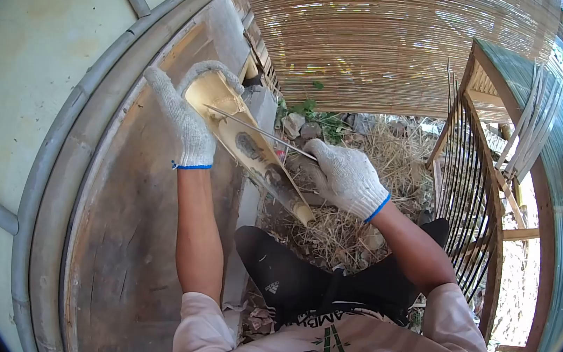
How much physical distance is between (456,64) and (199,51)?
1105 mm

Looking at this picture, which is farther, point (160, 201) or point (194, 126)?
point (160, 201)

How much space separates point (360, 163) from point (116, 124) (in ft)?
1.63

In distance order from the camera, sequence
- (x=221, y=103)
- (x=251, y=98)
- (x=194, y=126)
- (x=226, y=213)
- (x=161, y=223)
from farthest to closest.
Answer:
(x=251, y=98)
(x=226, y=213)
(x=161, y=223)
(x=221, y=103)
(x=194, y=126)

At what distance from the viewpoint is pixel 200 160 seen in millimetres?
269

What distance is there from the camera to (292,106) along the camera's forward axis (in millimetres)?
1368

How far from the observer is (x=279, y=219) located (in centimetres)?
112.4

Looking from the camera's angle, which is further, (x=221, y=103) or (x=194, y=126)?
(x=221, y=103)

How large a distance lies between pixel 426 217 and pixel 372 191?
86.6cm

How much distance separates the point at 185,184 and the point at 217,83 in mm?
143

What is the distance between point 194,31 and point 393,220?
2.598 ft

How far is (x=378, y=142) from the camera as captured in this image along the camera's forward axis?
1211 millimetres

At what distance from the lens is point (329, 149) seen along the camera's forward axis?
1.017 ft

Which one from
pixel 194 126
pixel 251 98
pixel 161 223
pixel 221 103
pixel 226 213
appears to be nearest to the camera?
pixel 194 126

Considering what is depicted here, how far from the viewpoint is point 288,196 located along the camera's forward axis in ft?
2.26

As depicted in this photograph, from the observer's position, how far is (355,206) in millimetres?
299

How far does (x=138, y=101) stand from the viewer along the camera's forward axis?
0.41 m

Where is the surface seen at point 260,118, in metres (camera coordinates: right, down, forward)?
(-0.112, -0.306, 1.111)

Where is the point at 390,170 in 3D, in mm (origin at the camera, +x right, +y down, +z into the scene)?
(616, -23, 1109)

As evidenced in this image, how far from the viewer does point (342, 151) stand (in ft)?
1.01

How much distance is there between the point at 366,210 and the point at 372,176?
0.05 metres

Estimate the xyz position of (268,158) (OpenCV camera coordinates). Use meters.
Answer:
(-0.030, -0.038, 0.478)

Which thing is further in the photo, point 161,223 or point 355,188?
point 161,223
